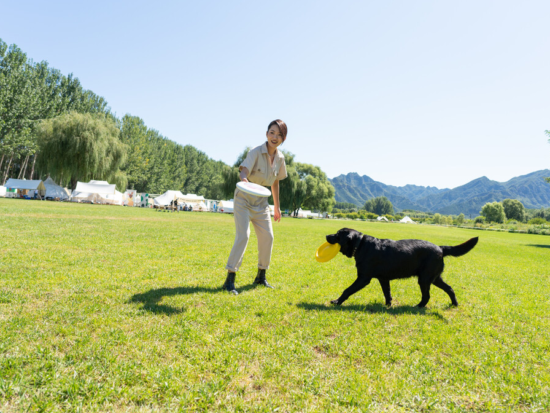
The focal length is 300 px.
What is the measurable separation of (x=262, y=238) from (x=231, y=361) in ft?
8.42

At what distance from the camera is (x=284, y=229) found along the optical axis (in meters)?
19.1

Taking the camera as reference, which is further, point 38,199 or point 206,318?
point 38,199

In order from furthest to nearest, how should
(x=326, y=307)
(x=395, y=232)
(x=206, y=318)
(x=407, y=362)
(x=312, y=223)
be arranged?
1. (x=312, y=223)
2. (x=395, y=232)
3. (x=326, y=307)
4. (x=206, y=318)
5. (x=407, y=362)

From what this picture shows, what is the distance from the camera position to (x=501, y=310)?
4204 millimetres

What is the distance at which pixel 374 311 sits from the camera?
3.87 meters

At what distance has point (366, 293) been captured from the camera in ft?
15.6

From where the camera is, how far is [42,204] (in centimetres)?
2680

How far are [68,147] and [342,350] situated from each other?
4209cm

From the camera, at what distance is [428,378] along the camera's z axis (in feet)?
7.38

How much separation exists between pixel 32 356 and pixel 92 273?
296cm

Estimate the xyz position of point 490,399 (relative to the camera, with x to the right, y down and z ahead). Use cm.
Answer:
(150, 135, 205)

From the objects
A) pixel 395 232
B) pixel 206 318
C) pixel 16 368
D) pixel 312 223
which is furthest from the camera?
pixel 312 223

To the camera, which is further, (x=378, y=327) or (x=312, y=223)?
(x=312, y=223)

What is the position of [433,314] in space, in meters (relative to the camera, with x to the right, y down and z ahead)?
(2.07, 1.41, 3.87)

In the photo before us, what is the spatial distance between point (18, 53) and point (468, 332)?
57.6m

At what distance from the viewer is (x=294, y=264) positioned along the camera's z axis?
7.02 metres

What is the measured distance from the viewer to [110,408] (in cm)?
179

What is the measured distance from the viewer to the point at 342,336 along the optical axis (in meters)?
2.96

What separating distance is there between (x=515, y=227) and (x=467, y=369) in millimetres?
65497

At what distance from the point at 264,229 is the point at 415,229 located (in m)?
37.2

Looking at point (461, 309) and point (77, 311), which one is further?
point (461, 309)

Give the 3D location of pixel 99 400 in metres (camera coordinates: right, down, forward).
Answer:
(-1.05, 1.16, 1.84)
